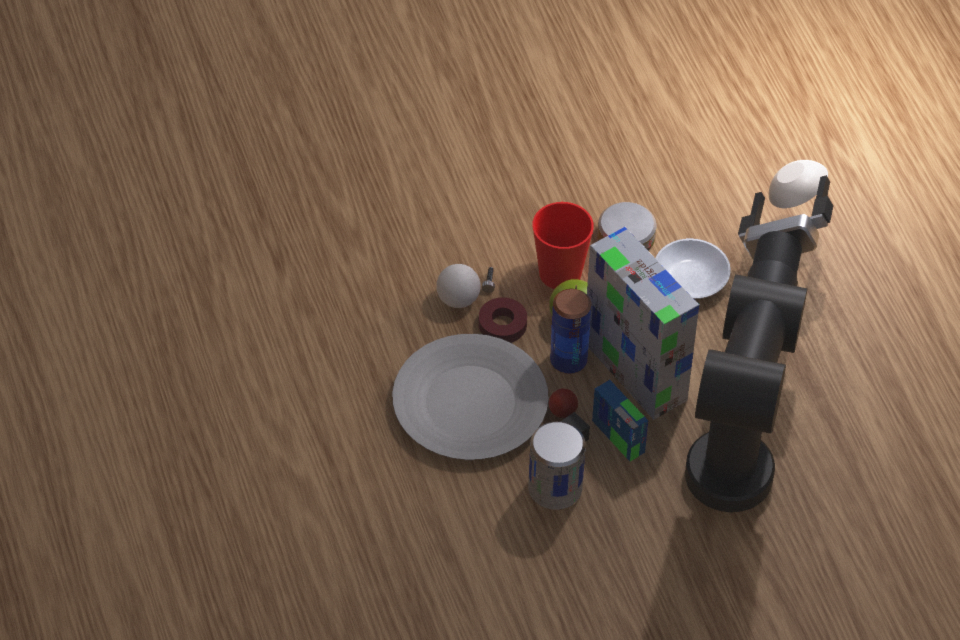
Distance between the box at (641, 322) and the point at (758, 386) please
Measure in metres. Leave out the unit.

0.26

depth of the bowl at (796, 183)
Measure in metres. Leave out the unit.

3.82

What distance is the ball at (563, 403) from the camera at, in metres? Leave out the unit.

3.69

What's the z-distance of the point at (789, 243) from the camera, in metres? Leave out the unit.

3.71

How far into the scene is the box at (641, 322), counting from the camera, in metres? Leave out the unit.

3.60

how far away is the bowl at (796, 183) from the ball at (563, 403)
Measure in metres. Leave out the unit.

0.48

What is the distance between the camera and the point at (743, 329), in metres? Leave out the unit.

3.54

